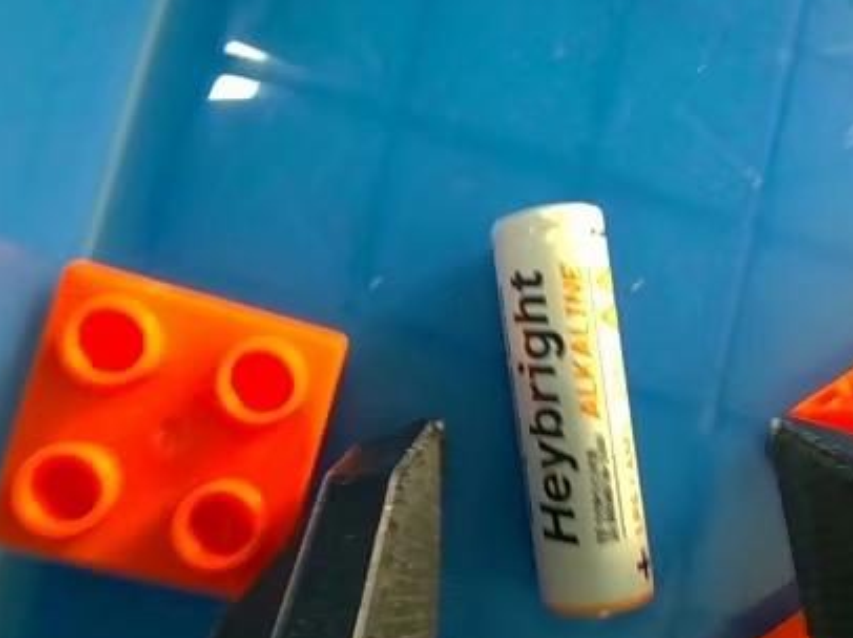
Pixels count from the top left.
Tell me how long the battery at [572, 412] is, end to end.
5.0 cm
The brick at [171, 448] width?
3.0 cm
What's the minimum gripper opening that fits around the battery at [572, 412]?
1.4 cm
